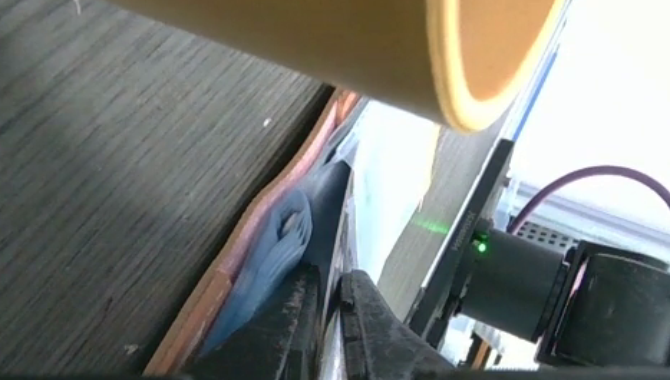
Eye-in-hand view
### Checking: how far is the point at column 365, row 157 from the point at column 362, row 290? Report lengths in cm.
5.2cm.

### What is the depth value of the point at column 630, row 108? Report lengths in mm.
640mm.

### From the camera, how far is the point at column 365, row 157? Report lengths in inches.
6.3in.

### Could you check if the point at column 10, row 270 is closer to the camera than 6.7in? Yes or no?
Yes.

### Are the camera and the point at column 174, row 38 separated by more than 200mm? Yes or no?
No.

